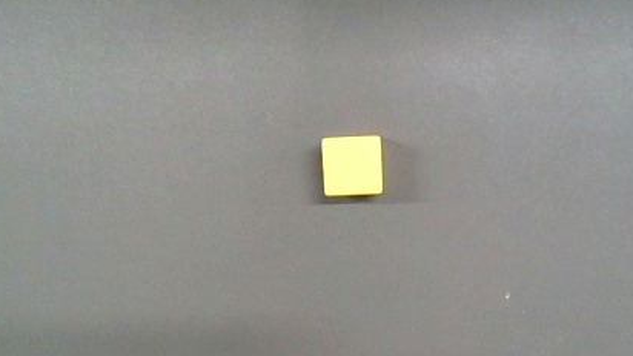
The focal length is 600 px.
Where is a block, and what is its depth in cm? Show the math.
Position in the image: (352, 158)
Edges: (351, 135), (353, 195)
Size in the image = √((353 − 351)² + (195 − 135)²) = 60 px
Actual size ≈ 5.0 cm
Distance = focal length × actual size ÷ size in the image = 600 × 5.0 ÷ 60 = 50.0 cm
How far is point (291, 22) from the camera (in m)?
0.540
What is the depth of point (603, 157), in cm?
54.8
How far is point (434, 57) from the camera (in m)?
0.540
